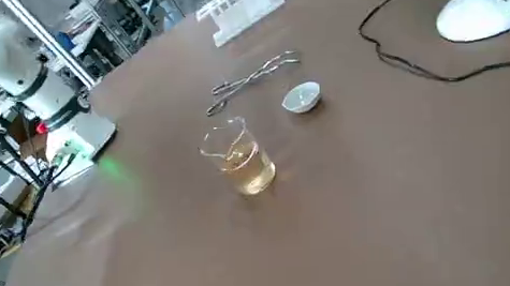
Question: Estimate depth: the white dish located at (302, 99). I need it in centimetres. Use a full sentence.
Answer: Looking through the camera, the white dish located at (302, 99) is about 69.9 cm away.

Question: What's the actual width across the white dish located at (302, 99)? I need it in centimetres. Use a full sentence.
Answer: Edge to edge, the white dish located at (302, 99) spans 6.5 cm.

